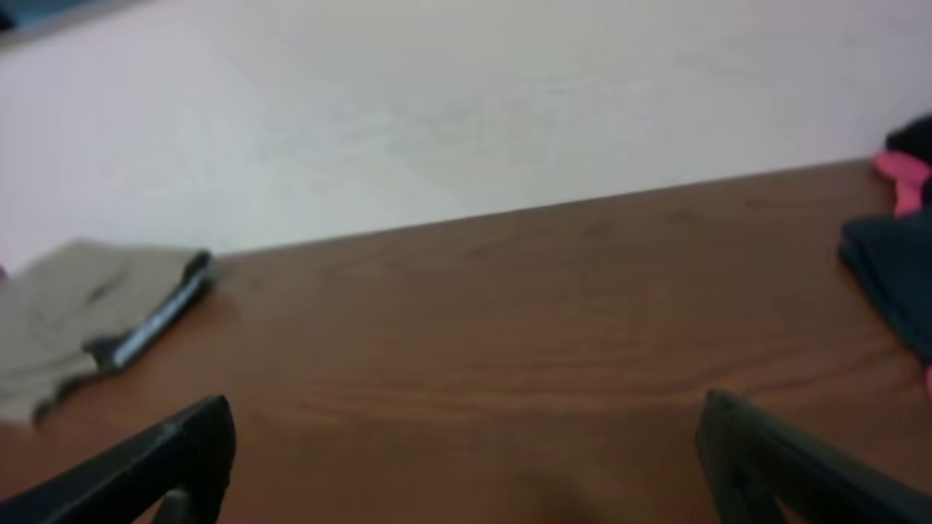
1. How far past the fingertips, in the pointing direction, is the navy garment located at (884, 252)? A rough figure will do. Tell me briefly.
It's 246 mm.
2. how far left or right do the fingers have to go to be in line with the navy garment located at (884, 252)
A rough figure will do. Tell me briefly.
Around 310 mm to the right.
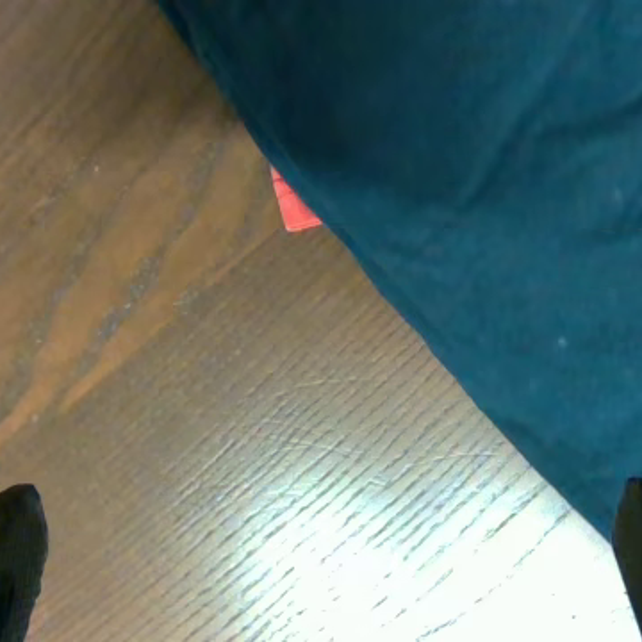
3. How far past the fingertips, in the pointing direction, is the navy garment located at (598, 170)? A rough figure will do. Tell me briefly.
It's 134 mm.
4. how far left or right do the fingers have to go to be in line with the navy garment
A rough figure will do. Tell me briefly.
Around 95 mm to the right.
